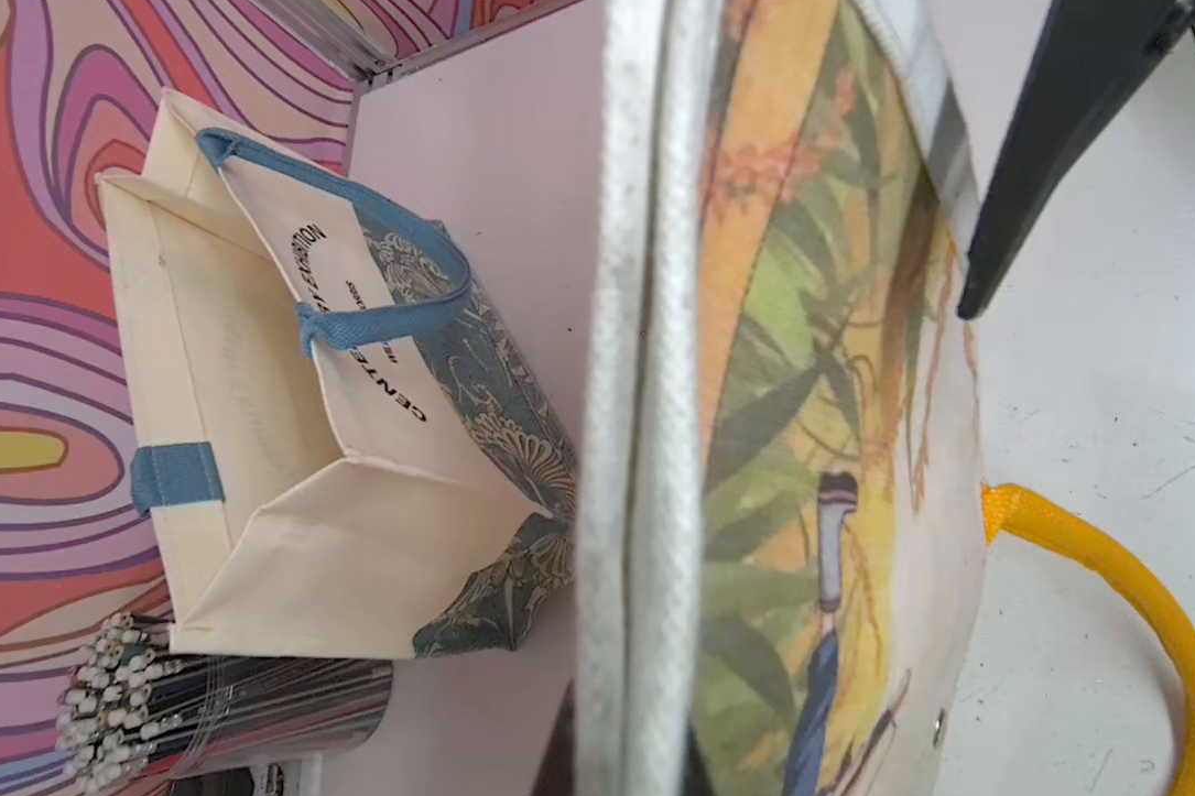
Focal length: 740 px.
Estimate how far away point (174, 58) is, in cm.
66.7
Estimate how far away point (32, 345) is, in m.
0.54
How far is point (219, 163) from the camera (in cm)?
43.0
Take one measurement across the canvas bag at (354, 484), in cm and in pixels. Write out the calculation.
Real span ≈ 28.5 cm
Edges: (316, 167), (375, 656)
Apparent span = √((375 − 316)² + (656 − 167)²) = 493 px
